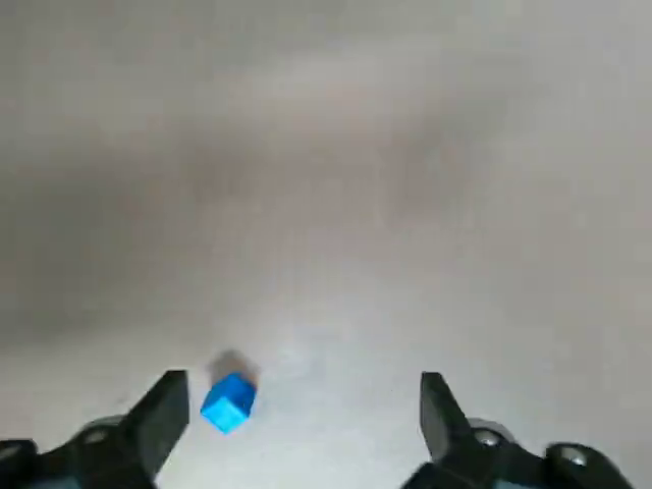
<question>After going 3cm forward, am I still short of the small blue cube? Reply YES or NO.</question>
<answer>YES</answer>
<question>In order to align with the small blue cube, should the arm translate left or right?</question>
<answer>left</answer>
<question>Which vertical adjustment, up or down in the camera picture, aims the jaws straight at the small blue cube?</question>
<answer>down</answer>
